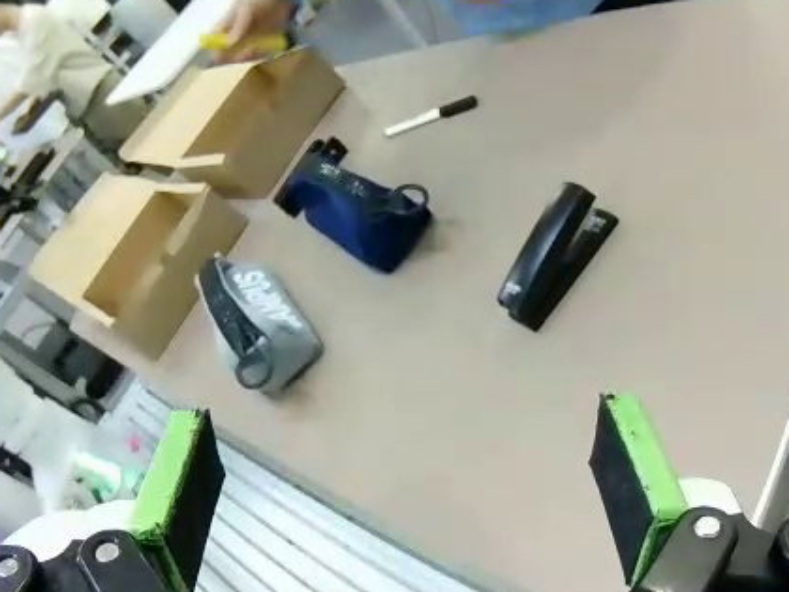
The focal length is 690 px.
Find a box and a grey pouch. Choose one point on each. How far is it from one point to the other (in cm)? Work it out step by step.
Box: pixel (237, 124), depth ~ 95.5 cm
Grey pouch: pixel (271, 342), depth ~ 64.4 cm
Gap in the image plane ~ 27.8 cm
Depth gap = 95.5 - 64.4 = 31.1 cm
Distance = sqrt(gap in the image plane**2 + depth gap**2) = sqrt(27.8**2 + 31.1**2) = 41.7 cm
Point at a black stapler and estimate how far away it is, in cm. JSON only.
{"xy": [566, 237], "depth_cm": 50.8}
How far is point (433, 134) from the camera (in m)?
0.757
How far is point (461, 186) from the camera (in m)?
0.672
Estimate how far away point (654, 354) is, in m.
0.441
